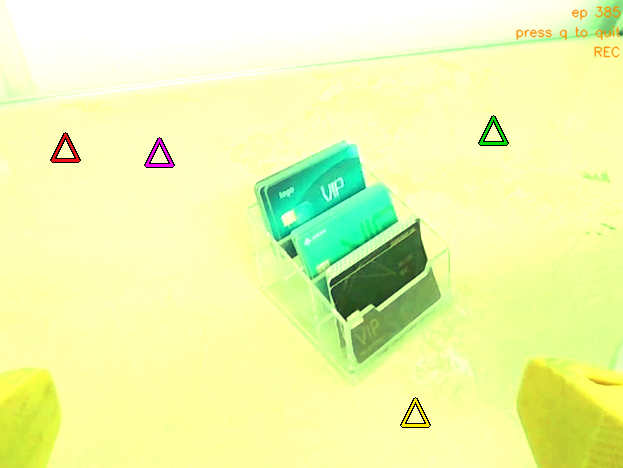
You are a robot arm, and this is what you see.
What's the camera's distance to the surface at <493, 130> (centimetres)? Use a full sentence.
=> The camera sees the surface at <493, 130> at a depth of 52.0 centimeters.
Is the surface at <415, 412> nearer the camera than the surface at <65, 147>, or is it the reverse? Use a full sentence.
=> Between the surface at <415, 412> and the surface at <65, 147>, the lens is nearest to the surface at <415, 412>.
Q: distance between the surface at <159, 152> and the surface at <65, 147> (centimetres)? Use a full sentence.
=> In the real scene, the surface at <159, 152> and the surface at <65, 147> are separated by 9.2 centimeters, point to point.
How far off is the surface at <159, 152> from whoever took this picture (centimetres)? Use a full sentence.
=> The surface at <159, 152> is at a depth of 44.1 centimeters.
